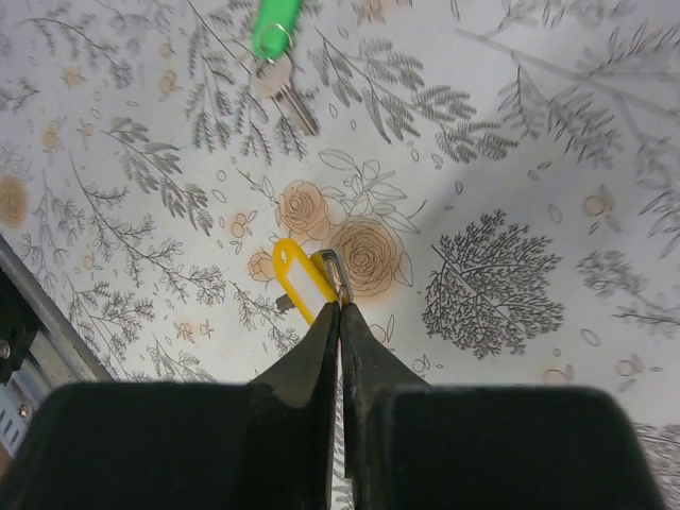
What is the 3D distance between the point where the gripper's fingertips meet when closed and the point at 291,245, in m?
0.038

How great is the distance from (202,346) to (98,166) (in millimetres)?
141

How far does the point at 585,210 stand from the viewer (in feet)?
0.532

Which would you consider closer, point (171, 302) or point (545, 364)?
point (545, 364)

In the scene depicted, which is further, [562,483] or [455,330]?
[455,330]

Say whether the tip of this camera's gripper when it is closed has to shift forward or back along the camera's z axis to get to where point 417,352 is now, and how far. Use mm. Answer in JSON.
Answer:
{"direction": "forward", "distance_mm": 44}

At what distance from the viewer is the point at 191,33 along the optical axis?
235 millimetres

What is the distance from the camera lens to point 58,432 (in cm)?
3.2

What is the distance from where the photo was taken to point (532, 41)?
0.166m

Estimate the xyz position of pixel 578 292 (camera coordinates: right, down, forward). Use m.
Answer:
(0.094, 0.013, 0.165)

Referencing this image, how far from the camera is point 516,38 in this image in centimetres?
16.8

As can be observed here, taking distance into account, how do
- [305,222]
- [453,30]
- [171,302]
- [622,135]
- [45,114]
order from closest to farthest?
[622,135]
[453,30]
[305,222]
[171,302]
[45,114]

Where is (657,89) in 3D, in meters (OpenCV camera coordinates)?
(0.115, -0.062, 0.151)

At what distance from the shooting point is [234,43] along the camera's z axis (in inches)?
8.81

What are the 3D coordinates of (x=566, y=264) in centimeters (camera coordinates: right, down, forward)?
(9.0, 0.2, 16.6)

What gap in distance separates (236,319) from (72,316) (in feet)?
0.479

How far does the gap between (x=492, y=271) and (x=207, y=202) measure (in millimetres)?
158

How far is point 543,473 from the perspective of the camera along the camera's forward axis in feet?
0.099

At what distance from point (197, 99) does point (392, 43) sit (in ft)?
0.382

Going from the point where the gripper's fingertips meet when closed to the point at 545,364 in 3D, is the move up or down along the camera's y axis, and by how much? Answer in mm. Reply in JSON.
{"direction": "down", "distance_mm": 25}

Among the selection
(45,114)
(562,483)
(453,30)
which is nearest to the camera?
(562,483)

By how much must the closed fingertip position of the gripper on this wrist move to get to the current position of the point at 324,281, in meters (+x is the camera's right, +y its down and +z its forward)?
(-0.007, -0.010, 0.013)

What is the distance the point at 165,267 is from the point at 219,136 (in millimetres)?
87

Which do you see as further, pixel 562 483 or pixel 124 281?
pixel 124 281

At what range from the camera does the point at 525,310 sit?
0.174 metres

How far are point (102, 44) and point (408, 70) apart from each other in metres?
0.208

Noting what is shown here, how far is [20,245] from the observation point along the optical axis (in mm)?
315
